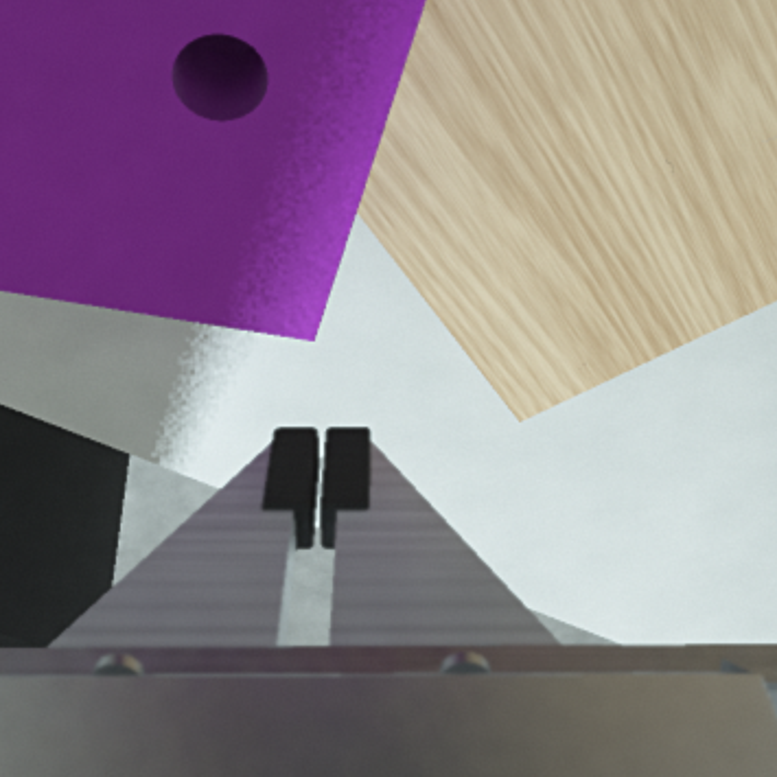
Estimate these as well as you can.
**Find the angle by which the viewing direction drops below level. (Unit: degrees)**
46 deg

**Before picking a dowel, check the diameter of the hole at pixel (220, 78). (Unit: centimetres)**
1.8 cm

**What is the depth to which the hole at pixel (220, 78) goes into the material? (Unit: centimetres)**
2.9 cm

